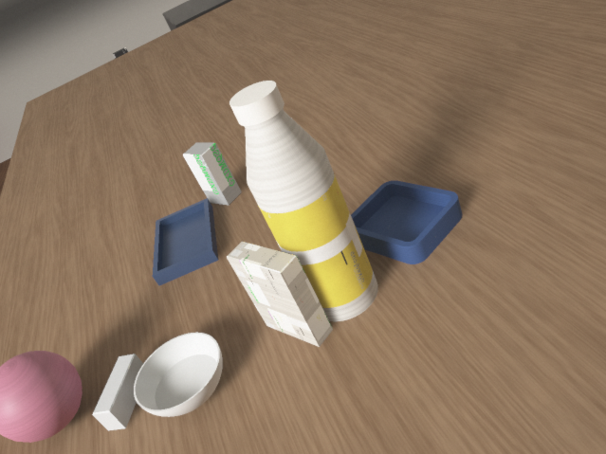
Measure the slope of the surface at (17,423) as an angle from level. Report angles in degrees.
Approximately 75 degrees

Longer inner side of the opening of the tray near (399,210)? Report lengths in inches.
Approximately 2.6 inches

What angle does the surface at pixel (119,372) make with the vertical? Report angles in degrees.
Approximately 89 degrees

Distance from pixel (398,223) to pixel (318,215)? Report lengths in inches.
Approximately 5.1 inches

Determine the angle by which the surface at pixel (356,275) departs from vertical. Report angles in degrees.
Approximately 0 degrees

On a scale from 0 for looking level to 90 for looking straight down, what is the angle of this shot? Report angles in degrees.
Approximately 34 degrees

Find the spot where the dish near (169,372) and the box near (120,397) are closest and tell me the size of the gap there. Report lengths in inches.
Approximately 0.4 inches

